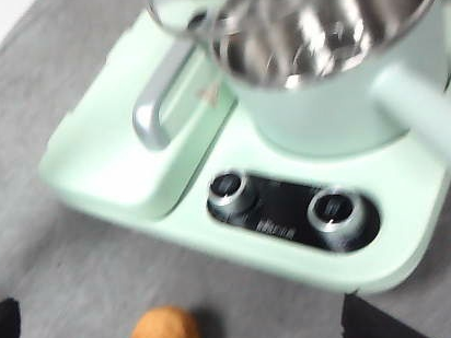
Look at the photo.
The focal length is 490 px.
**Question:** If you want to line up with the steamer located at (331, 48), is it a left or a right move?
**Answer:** Right!

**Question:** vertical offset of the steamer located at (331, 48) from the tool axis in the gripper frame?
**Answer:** Up 4.1 cm

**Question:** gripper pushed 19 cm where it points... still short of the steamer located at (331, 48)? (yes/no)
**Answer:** Yes

